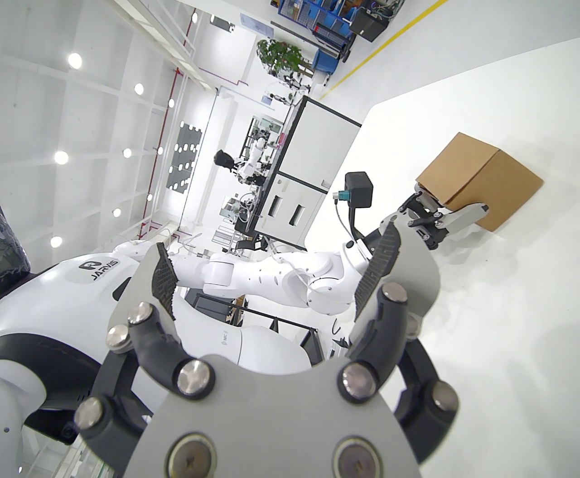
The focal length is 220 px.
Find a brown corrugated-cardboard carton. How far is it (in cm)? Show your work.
Pixel: (470, 171)
Edges: (459, 208), (502, 151)
Apparent size = sqrt((502 - 459)**2 + (208 - 151)**2) = 71 px
Real size ~ 7.3 cm
Depth = focal length * real size / apparent size = 220 * 7.3 / 71 = 22.6 cm
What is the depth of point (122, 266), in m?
0.432
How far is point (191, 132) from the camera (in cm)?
590.8
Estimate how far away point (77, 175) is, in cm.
380.6
